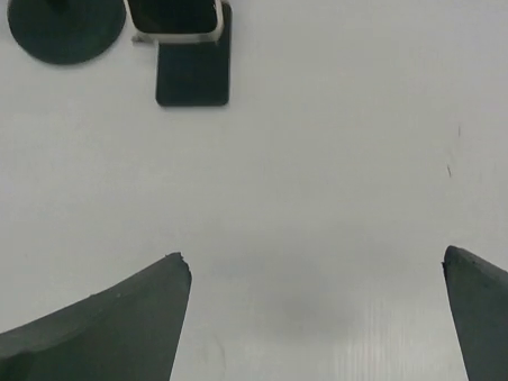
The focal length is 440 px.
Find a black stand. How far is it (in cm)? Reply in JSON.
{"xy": [192, 70], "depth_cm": 42.6}
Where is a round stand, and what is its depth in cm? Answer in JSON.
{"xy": [67, 38], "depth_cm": 42.8}
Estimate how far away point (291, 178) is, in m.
0.417
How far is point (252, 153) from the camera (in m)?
0.421
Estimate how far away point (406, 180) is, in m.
0.419
